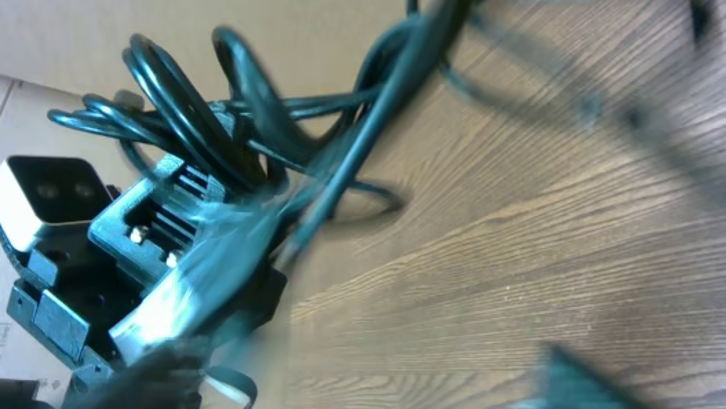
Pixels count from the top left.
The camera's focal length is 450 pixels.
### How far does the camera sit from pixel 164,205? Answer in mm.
I'd say 184 mm.

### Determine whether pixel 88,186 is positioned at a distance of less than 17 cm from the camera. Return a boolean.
False

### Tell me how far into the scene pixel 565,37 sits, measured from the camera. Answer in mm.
Somewhere near 438 mm.

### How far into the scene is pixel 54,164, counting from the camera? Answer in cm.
Roughly 21.8 cm.

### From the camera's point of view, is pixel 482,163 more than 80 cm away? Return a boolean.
False

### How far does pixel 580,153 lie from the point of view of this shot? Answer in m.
Around 0.399 m.

